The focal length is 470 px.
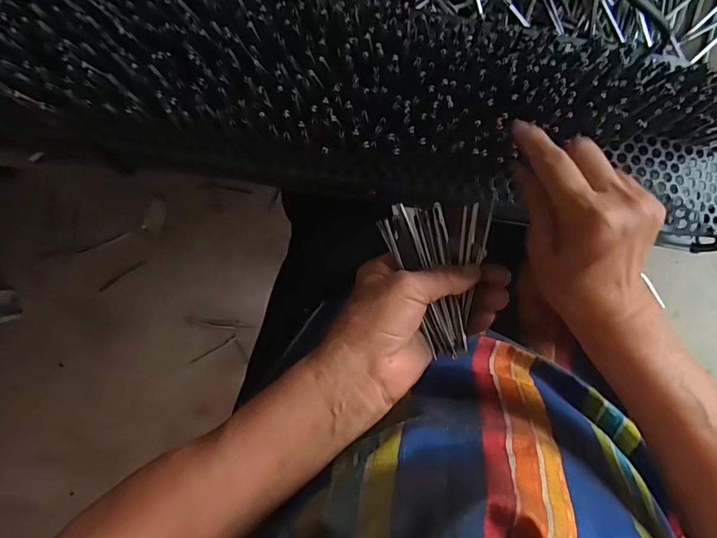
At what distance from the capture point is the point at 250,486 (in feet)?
0.90

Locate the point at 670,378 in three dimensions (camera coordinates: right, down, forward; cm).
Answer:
(19.0, 6.6, 26.3)

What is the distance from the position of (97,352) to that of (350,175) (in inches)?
32.18

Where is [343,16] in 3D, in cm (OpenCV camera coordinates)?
(-0.8, -17.4, 32.6)

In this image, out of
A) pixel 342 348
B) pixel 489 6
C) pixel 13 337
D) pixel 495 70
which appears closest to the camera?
pixel 342 348

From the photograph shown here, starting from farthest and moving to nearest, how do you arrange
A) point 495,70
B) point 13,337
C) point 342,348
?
point 13,337
point 495,70
point 342,348

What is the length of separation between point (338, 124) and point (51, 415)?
0.97m

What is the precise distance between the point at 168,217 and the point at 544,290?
33.47 inches

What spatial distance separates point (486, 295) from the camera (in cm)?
31.2

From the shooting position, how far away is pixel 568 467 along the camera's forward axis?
276 millimetres

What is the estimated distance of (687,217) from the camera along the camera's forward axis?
35.0 cm

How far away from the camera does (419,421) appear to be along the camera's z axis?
296mm

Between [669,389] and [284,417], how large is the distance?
22.9 cm

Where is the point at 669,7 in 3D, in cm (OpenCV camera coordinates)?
(30.9, -25.9, 42.6)

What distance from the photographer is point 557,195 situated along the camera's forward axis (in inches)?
10.08

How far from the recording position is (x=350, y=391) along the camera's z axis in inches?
11.15

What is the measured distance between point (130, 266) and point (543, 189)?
0.89 meters

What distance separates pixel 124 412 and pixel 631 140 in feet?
3.31

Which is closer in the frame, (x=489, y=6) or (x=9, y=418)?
(x=489, y=6)

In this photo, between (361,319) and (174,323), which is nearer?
(361,319)

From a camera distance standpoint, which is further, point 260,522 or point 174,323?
point 174,323

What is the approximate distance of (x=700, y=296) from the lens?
2.946 ft

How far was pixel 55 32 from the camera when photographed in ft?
1.10
